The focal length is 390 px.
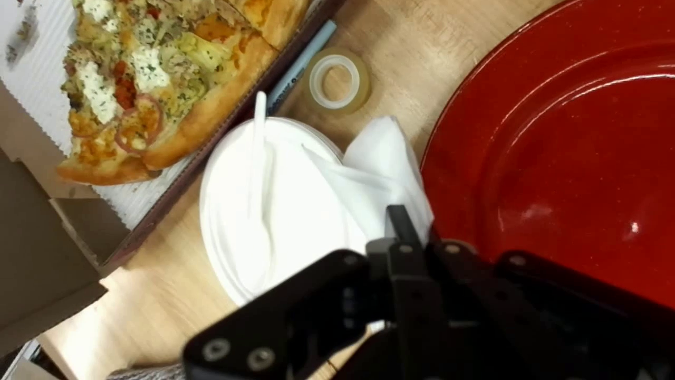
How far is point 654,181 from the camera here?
0.741 ft

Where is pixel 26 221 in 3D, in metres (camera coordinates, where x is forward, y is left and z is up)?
(0.335, 0.270, -0.028)

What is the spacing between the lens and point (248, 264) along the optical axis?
12.06 inches

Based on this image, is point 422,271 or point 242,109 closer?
point 422,271

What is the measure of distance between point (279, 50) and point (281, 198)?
0.351ft

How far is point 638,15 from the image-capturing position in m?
0.20

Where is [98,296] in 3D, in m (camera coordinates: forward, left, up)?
(0.318, 0.197, -0.088)

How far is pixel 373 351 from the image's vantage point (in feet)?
0.28

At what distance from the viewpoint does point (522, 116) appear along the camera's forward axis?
23.7 cm

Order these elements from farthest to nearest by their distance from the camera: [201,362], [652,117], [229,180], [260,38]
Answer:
[229,180], [260,38], [652,117], [201,362]

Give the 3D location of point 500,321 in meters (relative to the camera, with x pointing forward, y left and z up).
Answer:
(0.087, -0.037, -0.030)

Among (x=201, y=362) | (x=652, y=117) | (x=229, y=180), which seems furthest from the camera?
(x=229, y=180)

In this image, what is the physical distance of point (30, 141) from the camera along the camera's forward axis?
0.37 metres

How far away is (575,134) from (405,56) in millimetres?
116

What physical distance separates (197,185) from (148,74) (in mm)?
96

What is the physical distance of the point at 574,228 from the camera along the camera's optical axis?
0.24m

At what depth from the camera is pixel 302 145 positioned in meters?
0.27

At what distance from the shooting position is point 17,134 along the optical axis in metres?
0.38

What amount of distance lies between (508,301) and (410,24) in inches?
8.44

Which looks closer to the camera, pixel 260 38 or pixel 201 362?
pixel 201 362

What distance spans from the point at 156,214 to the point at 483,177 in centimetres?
25.1

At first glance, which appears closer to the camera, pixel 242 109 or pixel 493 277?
pixel 493 277

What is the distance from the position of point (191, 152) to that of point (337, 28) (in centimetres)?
14.3
